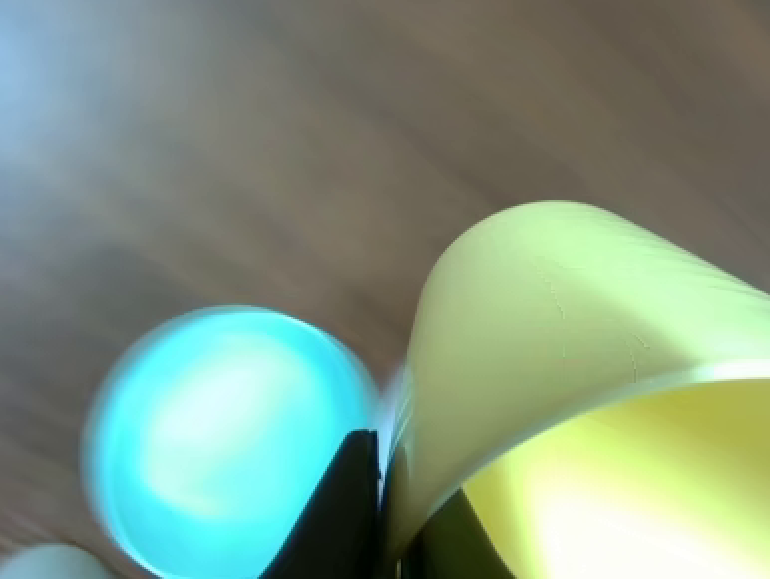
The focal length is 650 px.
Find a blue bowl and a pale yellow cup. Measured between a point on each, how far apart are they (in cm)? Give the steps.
Blue bowl: pixel (238, 394), depth: about 32.4 cm
Pale yellow cup: pixel (685, 448), depth: about 11.5 cm
Difference in the image plane: about 13.7 cm
Depth difference = 32.4 - 11.5 = 20.9 cm
Distance = sqrt(difference in the image plane^2 + depth difference^2) = sqrt(13.7^2 + 20.9^2) = 25.0 cm
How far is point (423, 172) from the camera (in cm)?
36.6
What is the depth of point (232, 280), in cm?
32.7
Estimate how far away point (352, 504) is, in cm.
7.0
